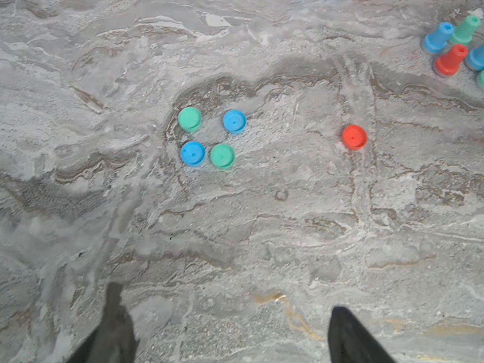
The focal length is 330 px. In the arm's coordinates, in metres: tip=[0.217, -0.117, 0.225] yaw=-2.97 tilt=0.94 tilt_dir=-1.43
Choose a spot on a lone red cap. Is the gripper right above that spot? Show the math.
Lone red cap: at (354, 136)
Spot straight below the gripper: (223, 323)
Error right in the picture ≈ 0.144 m
Error up in the picture ≈ 0.170 m
Picture right, in the arm's axes = (cos(yaw), sin(yaw)) = (cos(-2.97), sin(-2.97)) = (-0.985, -0.171)
Picture up, in the arm's axes = (-sin(yaw), cos(yaw)) = (0.171, -0.985)
Move = error right * picture right + error up * picture up = 0.144 * (-0.985, -0.171) + 0.170 * (0.171, -0.985) = (-0.113, -0.192) m
Goal = tip + move = (0.217, -0.117) + (-0.113, -0.192) = (0.104, -0.309) m
Distance to move = sqrt((-0.113)^2 + (-0.192)^2) = 0.223 m
Lined up (within 0.02 m)? 0.223 >= 0.02, so no
